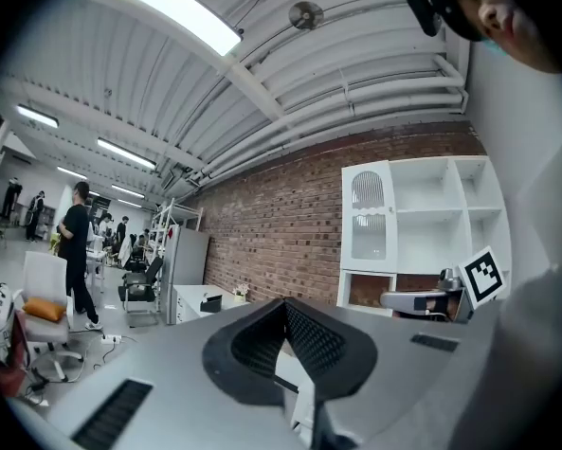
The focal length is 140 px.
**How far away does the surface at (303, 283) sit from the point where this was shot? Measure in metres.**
Roughly 1.175 metres

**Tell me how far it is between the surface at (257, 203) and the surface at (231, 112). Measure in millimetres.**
Roughly 1241 millimetres

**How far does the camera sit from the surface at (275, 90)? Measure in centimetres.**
Roughly 116.1 centimetres

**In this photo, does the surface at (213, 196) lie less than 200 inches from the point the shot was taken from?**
Yes

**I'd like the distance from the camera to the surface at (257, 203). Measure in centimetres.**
Roughly 176.3 centimetres

